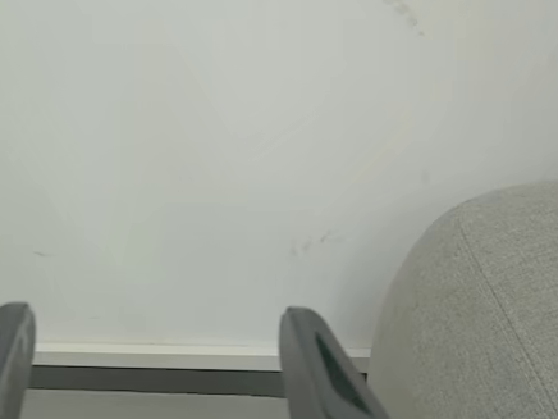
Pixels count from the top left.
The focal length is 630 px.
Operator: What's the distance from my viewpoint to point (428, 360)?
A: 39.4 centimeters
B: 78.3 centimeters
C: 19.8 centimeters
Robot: A
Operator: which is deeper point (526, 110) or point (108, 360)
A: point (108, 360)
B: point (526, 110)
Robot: A
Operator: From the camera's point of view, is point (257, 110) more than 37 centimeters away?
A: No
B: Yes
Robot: B
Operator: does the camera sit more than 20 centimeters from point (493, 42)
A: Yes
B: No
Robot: A
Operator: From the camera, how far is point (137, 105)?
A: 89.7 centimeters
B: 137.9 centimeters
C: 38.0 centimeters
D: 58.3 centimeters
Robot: D
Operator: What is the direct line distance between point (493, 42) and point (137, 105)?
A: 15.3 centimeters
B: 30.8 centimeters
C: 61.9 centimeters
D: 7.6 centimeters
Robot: B
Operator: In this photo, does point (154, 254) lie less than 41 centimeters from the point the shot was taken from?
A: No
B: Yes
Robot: A
